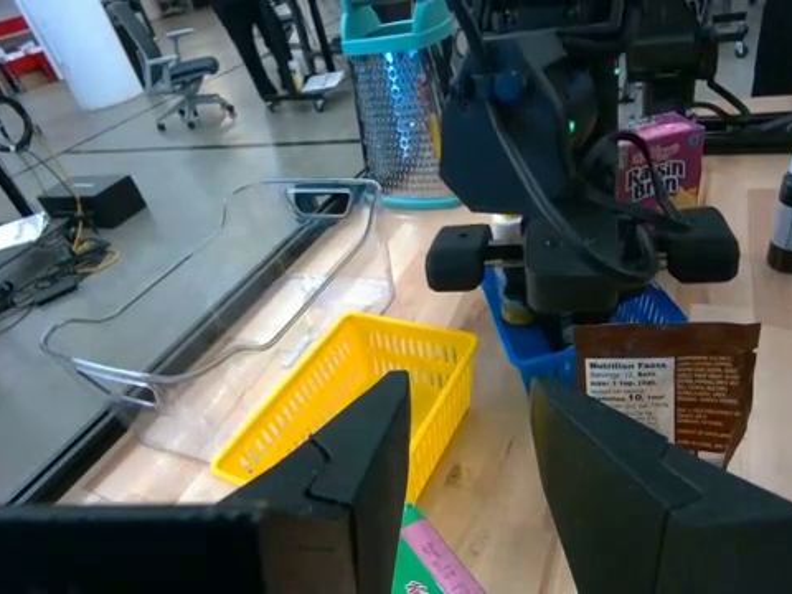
How far does the brown pouch at pixel (x=669, y=372) sit to either side of the jaws?
Answer: right 10.4 cm
the move, not forward, that aims the claw at the red carton at pixel (x=672, y=134)?
Answer: right 17.2 cm; up 3.8 cm
From the tips of the fingers, how far forward along the approach axis is the red carton at pixel (x=672, y=134)?
Answer: 31.2 cm
